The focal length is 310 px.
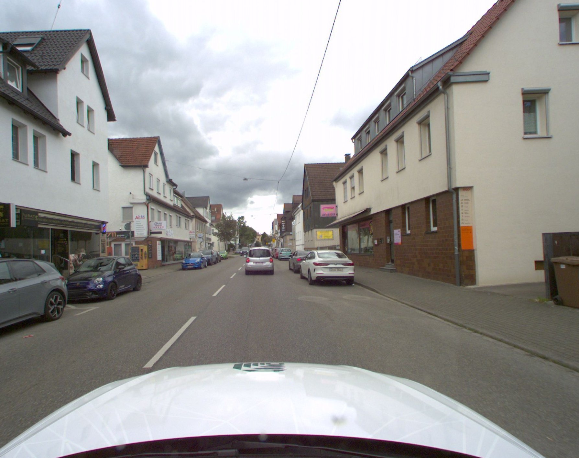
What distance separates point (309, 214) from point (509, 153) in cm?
3025

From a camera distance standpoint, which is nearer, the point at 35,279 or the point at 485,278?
the point at 35,279

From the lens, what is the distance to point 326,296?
32.4 ft

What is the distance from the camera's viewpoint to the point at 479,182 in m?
10.9

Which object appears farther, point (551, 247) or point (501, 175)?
point (501, 175)

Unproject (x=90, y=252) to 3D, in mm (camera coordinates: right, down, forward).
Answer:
(-11723, 1360, 17144)

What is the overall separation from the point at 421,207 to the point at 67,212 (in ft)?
51.9

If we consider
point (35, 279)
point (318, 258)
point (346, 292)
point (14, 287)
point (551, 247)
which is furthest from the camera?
point (318, 258)

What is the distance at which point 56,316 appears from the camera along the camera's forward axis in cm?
690

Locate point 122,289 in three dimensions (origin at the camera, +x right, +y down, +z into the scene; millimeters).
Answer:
(-6075, 2149, 10638)

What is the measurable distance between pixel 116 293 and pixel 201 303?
3941 mm

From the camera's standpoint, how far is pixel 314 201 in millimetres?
38131

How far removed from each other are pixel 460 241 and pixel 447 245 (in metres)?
0.78

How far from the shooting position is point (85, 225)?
15.5 meters

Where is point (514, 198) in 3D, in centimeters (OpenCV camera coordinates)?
(712, -94, 1105)

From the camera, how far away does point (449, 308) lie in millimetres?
7807

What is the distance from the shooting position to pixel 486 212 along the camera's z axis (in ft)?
35.7

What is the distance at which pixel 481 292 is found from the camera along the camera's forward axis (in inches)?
373

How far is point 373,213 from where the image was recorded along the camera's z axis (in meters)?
18.6

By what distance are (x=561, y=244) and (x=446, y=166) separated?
4246 mm

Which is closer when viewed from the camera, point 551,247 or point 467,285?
point 551,247

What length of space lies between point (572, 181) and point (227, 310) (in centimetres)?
1170

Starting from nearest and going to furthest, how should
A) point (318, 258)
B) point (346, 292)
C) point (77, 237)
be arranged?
point (346, 292) → point (318, 258) → point (77, 237)
